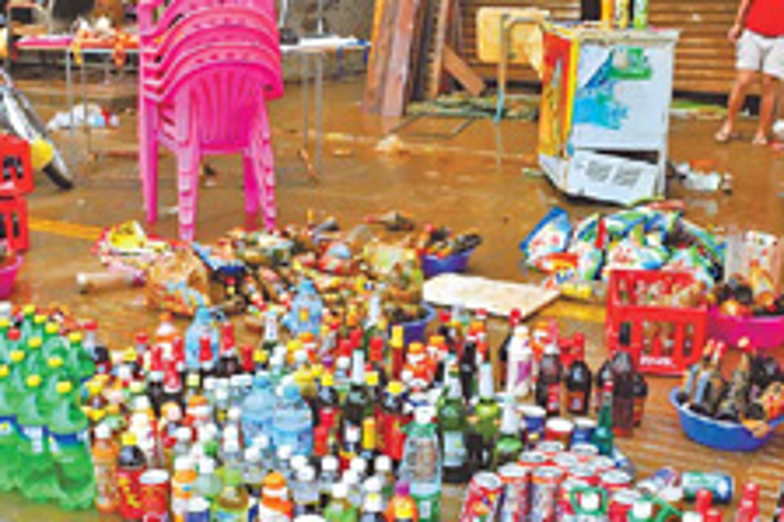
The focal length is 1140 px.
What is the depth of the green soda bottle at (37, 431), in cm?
322.6
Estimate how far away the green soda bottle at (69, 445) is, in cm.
317.1
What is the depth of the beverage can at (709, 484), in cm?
320.3
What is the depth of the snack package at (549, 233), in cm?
552.7
